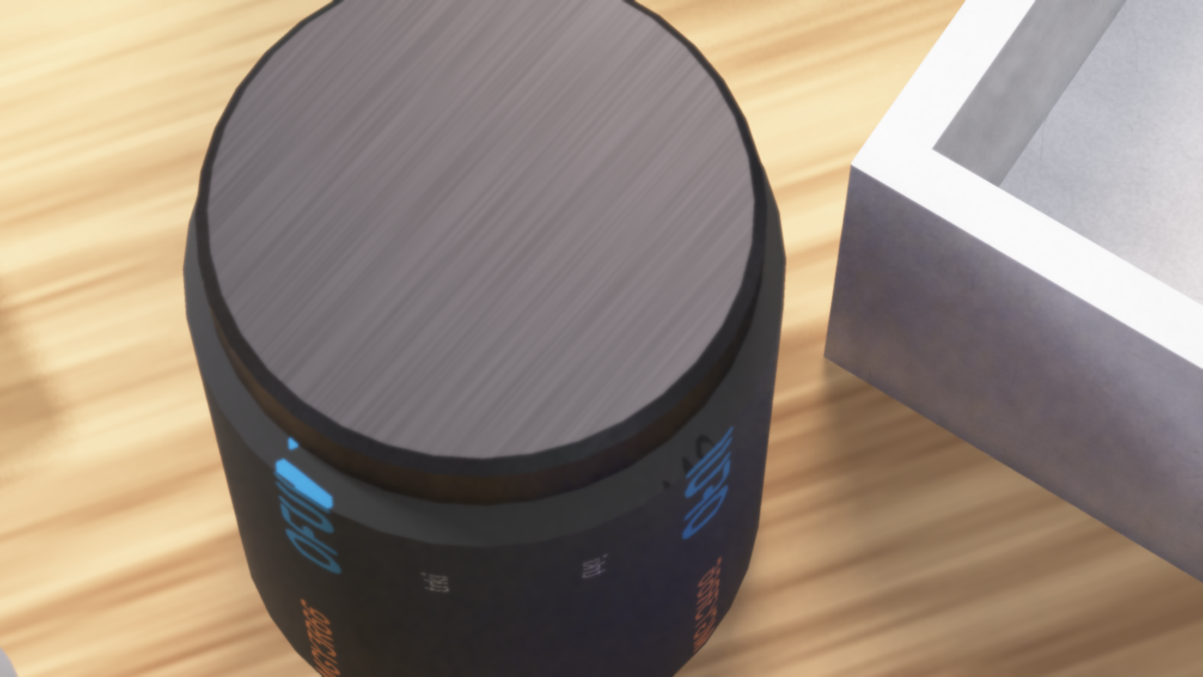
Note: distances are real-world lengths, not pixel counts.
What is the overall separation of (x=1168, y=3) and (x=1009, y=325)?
10.6 cm

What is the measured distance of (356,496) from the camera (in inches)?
20.64

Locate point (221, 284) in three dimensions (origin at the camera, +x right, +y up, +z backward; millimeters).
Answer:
(-54, 8, -519)

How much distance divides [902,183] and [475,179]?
79mm

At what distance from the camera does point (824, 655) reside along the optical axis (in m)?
0.62

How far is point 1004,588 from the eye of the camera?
2.046ft

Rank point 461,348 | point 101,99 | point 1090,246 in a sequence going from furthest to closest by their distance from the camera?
point 101,99 > point 1090,246 > point 461,348

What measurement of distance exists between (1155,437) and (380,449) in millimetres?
143

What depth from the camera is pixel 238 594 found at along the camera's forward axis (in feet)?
2.04

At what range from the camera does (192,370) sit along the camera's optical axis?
64.0 cm

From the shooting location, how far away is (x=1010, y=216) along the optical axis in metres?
0.57

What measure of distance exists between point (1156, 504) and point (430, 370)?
0.15m

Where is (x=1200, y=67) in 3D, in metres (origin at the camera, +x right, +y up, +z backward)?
(0.108, 0.049, -0.661)

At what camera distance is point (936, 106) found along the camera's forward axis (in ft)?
1.89

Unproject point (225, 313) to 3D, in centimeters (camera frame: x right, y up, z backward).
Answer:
(-5.3, 0.4, -51.8)

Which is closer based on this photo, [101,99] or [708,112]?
[708,112]

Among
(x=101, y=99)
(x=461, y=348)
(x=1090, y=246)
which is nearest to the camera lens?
(x=461, y=348)

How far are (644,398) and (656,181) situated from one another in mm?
34

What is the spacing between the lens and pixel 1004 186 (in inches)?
25.63

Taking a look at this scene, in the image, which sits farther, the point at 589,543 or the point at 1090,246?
the point at 1090,246

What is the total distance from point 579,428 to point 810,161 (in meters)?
0.16

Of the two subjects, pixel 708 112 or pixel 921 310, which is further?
pixel 921 310

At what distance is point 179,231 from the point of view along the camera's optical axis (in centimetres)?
65.0
